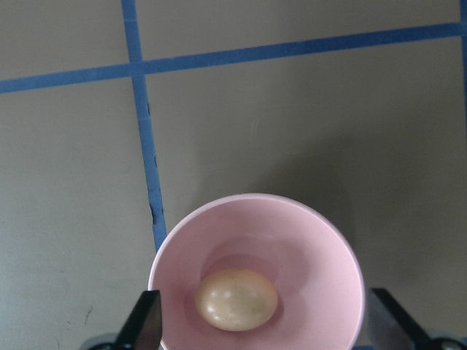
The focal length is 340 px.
For alignment with the pink bowl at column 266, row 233, the direction of travel is right.
I need to move sideways to line up with the egg, and the move is 12 millimetres left.
For the fingertips to be even with the pink bowl, the arm must advance 93 millimetres.
